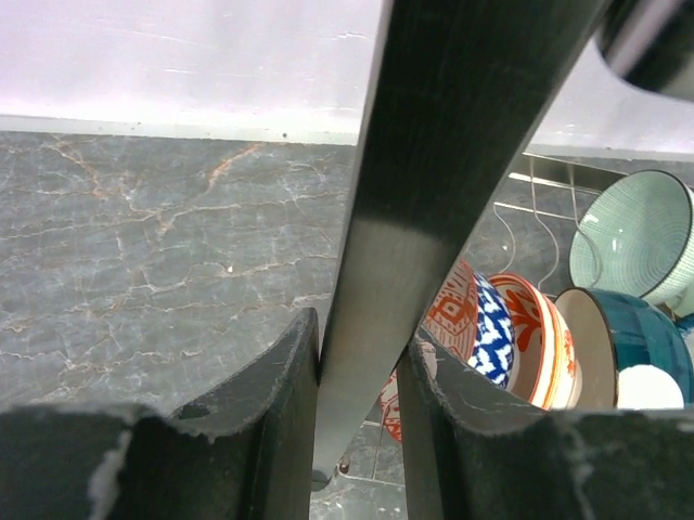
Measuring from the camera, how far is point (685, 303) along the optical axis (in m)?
0.354

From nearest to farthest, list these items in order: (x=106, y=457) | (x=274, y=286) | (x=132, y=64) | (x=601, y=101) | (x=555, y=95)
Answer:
(x=106, y=457), (x=555, y=95), (x=274, y=286), (x=132, y=64), (x=601, y=101)

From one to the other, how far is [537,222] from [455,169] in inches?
17.14

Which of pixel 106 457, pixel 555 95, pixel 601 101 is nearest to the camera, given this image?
pixel 106 457

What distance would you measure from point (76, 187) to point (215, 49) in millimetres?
180

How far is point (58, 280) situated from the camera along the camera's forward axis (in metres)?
0.390

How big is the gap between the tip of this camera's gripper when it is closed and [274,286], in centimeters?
26.1

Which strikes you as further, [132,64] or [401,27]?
[132,64]

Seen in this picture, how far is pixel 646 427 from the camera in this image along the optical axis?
0.105 feet

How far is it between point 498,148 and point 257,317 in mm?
344

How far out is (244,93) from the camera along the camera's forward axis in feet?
1.543

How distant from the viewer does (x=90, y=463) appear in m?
0.032

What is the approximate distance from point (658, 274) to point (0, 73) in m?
0.594

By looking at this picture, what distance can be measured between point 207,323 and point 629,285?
335 mm

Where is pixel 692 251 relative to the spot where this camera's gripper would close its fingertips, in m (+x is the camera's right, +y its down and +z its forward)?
(0.225, -0.024, 0.150)

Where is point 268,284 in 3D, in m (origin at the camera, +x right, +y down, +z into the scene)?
(-0.067, 0.021, 0.403)

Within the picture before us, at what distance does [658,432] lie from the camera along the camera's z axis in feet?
0.104

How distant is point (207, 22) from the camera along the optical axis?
0.408 meters

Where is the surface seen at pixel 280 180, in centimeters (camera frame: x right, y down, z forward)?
(-6.5, -7.8, 46.2)

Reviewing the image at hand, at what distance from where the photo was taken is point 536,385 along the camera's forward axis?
9.27 inches

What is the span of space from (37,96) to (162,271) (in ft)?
0.775

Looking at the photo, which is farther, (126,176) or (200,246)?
(126,176)

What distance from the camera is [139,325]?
1.234 feet

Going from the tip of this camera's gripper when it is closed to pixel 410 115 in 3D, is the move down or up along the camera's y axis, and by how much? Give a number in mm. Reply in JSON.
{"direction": "up", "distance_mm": 37}

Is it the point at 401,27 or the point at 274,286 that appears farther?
the point at 274,286

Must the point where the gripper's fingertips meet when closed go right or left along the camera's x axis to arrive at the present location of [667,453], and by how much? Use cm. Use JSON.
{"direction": "right", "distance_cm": 1.8}

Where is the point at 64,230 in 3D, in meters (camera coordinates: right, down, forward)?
(-0.245, -0.026, 0.414)
